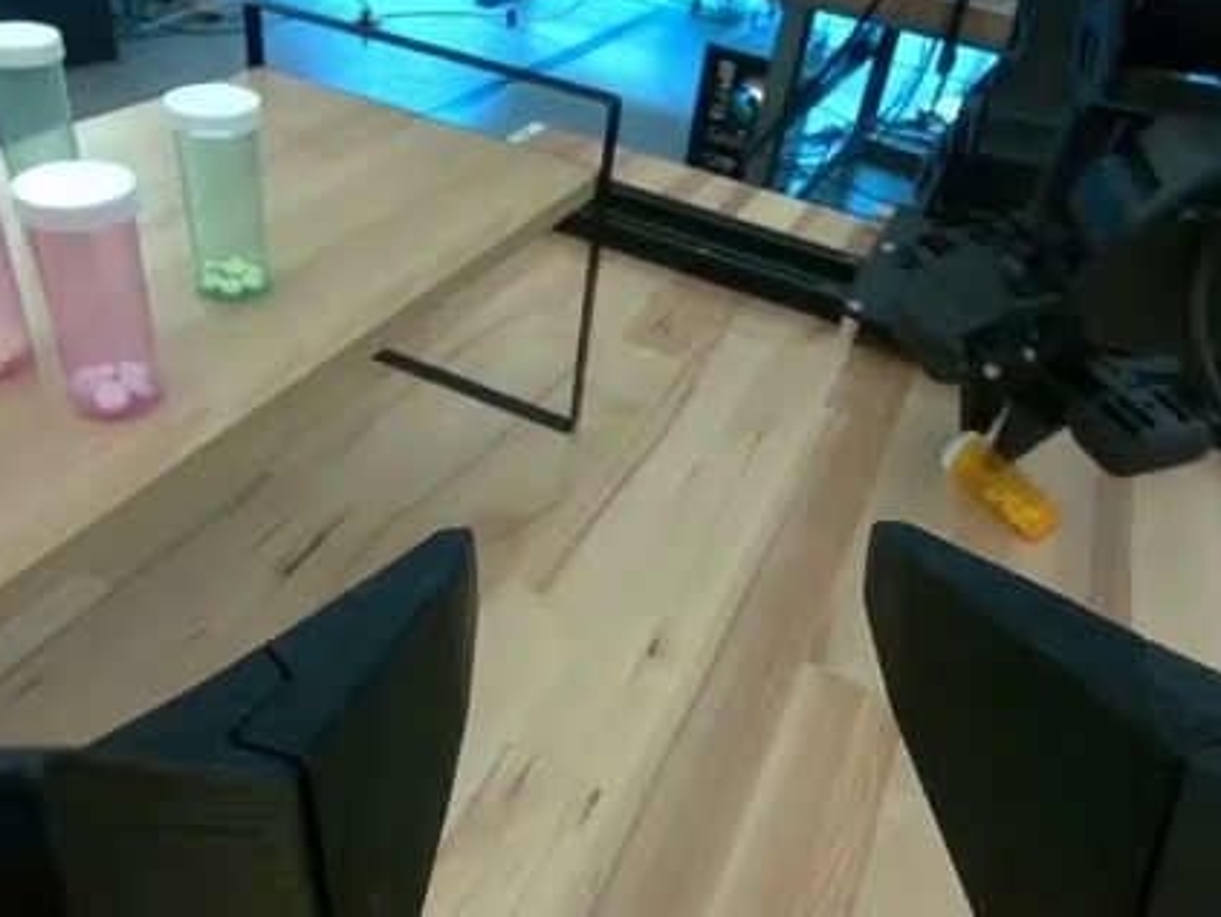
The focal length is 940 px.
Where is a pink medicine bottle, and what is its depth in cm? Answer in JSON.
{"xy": [76, 195], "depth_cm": 21.3}
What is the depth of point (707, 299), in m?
0.642
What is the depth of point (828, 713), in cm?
37.6
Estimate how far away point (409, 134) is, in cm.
43.1
